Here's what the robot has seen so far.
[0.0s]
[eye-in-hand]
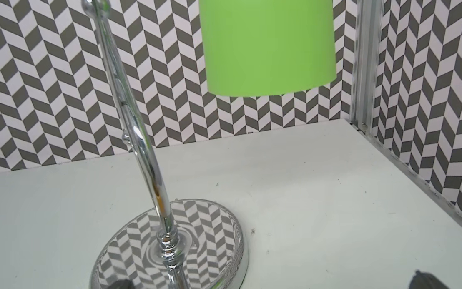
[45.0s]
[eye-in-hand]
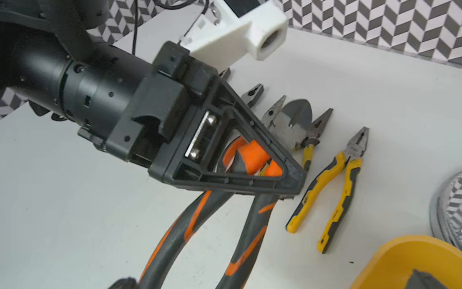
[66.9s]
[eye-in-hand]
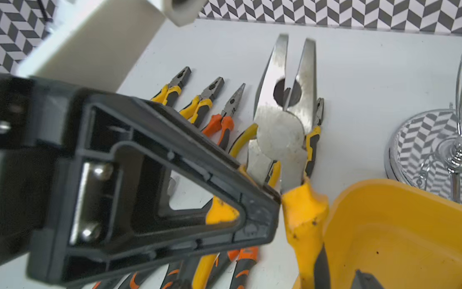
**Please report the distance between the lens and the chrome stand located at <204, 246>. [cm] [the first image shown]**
Roughly 26.9 centimetres

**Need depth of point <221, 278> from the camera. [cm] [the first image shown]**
Roughly 24.1 centimetres

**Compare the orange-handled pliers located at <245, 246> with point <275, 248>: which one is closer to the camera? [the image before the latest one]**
The orange-handled pliers located at <245, 246>

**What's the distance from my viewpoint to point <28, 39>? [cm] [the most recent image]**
Roughly 70.2 centimetres

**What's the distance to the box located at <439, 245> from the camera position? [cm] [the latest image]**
Roughly 25.2 centimetres

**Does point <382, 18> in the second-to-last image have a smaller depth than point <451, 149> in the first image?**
No

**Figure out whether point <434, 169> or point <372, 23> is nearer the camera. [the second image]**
Point <434, 169>

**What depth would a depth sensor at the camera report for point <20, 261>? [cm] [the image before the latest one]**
Roughly 38.3 centimetres

